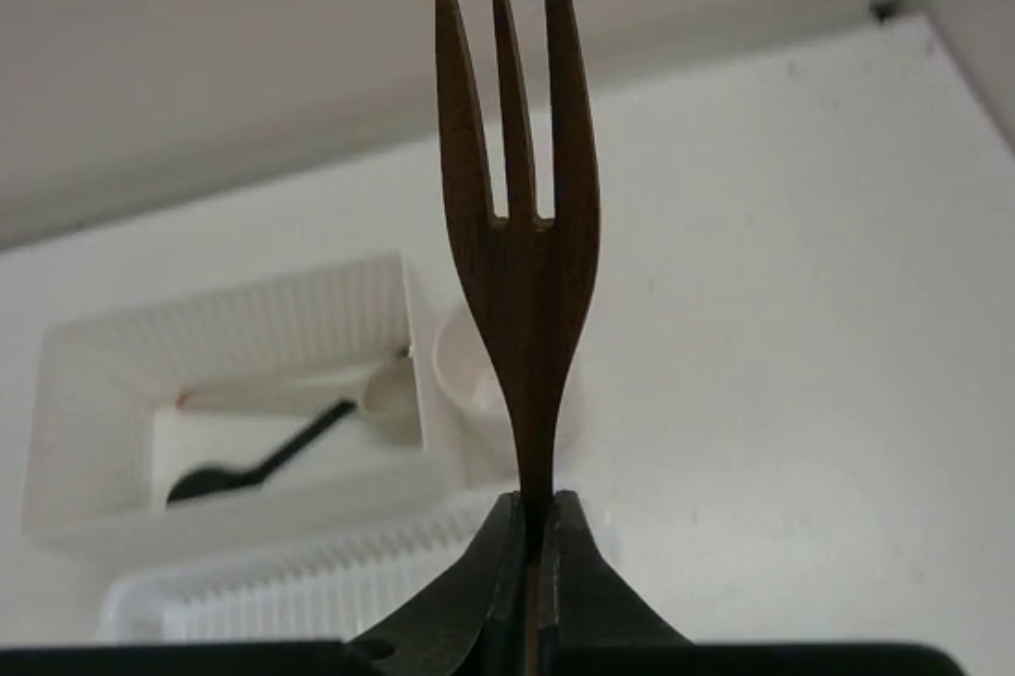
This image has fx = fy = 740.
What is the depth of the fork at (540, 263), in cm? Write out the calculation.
Physical size ~ 2.2 cm
Opposite edges: (458, 269), (597, 259)
Size in pixels = sqrt((597 - 458)**2 + (269 - 259)**2) = 139 px
Depth = focal length * physical size / size in pixels = 740 * 2.2 / 139 = 11.7 cm
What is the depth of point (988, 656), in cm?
37.3
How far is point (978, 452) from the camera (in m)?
0.414
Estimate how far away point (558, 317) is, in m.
0.114
